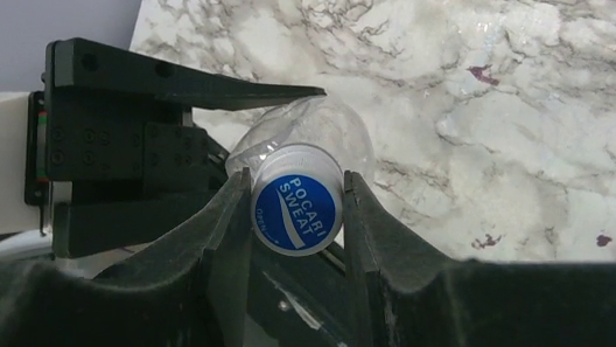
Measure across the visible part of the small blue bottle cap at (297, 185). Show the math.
Actual span ~ 3.4 cm
Edge pixels: (297, 144), (297, 255)
Span in pixels = 255 - 144 = 111 px
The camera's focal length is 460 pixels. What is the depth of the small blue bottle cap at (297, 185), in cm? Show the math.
Distance from the camera = focal length * actual span / span in pixels = 460 * 3.4 / 111 = 14.1 cm
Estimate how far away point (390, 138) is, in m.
0.423
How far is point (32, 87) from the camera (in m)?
0.669
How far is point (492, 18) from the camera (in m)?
0.363
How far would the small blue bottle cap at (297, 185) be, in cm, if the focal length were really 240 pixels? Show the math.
Distance from the camera = focal length * actual span / span in pixels = 240 * 3.4 / 111 = 7.4 cm
